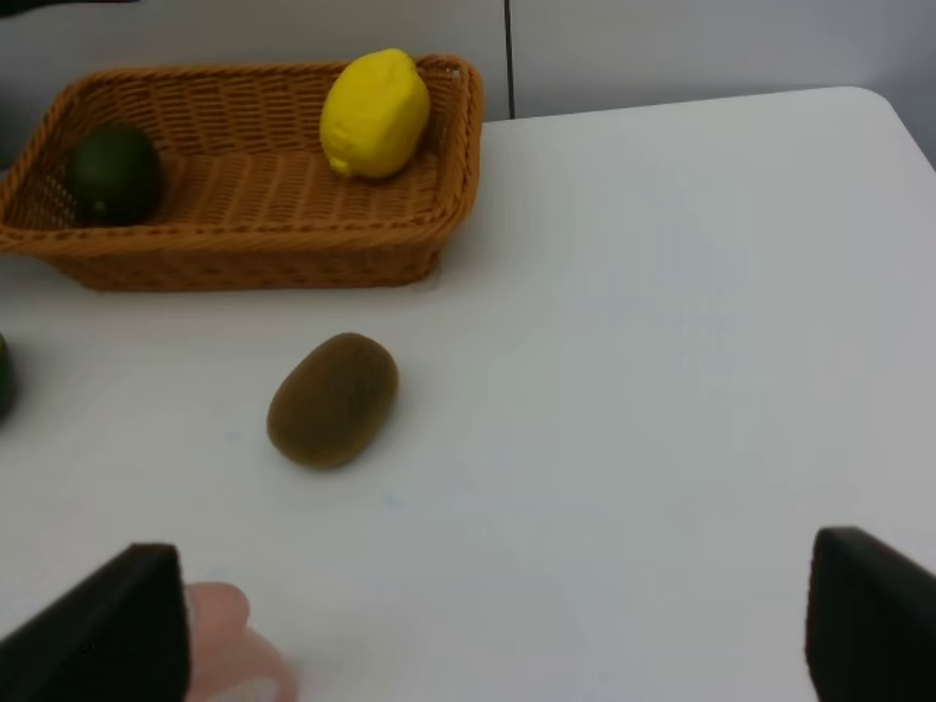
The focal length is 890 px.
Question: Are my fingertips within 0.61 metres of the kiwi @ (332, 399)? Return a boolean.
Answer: True

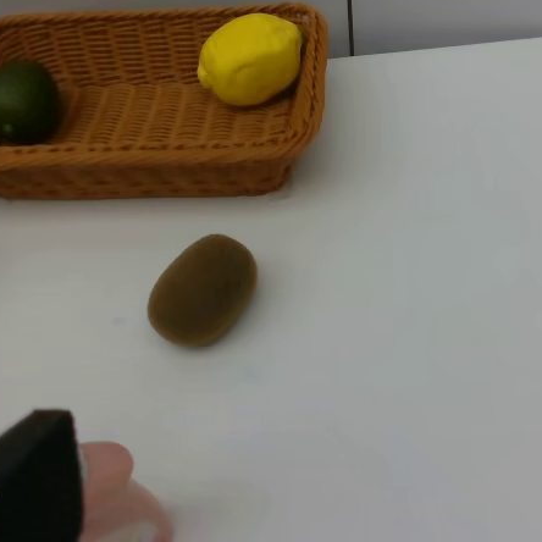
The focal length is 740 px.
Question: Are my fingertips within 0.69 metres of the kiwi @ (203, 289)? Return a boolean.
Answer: True

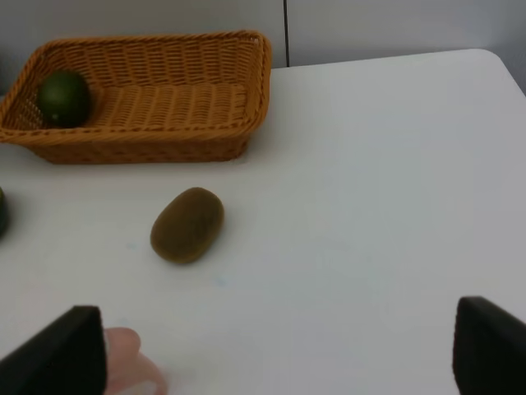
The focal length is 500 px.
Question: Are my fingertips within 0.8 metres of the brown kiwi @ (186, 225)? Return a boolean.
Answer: True

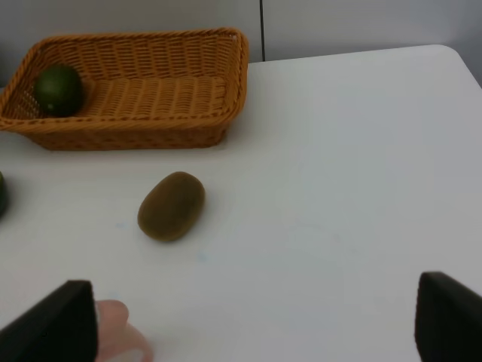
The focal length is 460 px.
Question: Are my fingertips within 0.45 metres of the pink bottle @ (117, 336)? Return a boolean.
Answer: True

